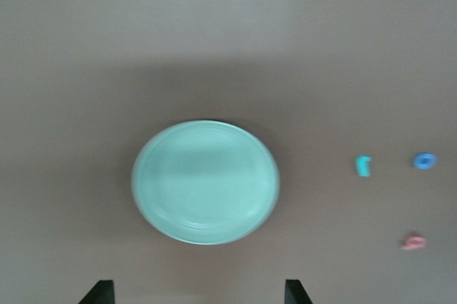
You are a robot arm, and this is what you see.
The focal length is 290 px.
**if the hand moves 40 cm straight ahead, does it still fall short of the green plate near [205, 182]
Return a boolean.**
false

